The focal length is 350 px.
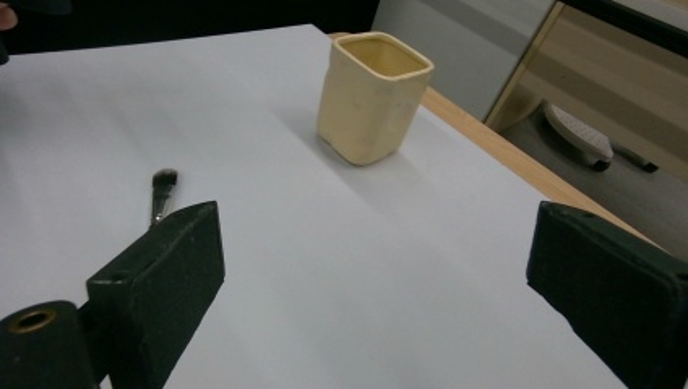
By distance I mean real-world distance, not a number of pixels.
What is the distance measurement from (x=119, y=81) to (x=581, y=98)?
1.438 m

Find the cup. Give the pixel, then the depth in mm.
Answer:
(374, 96), 315 mm

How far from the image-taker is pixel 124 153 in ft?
1.064

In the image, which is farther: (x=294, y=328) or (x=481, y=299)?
(x=481, y=299)

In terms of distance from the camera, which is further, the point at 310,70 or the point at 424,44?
the point at 424,44

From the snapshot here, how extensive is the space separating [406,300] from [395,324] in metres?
0.024

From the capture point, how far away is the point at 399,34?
1661 millimetres

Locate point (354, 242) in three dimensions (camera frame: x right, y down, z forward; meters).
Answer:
(0.011, 0.042, 0.314)

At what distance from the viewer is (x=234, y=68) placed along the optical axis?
0.463m

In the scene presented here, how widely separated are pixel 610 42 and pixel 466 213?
1194mm

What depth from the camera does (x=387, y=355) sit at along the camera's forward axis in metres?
0.251

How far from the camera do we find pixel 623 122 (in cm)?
119.9

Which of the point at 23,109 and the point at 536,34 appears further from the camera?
the point at 536,34

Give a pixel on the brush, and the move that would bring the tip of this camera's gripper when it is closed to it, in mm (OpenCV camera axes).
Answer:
(163, 190), offset (-162, -12, 186)

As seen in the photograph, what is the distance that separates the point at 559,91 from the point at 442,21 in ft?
1.808

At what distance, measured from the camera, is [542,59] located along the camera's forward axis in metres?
1.310

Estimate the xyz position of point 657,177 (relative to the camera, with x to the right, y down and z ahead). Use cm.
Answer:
(161.0, -9.2, 178.2)

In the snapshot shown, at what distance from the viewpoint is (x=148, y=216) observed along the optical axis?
284 millimetres

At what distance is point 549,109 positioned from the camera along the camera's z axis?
1.794 m
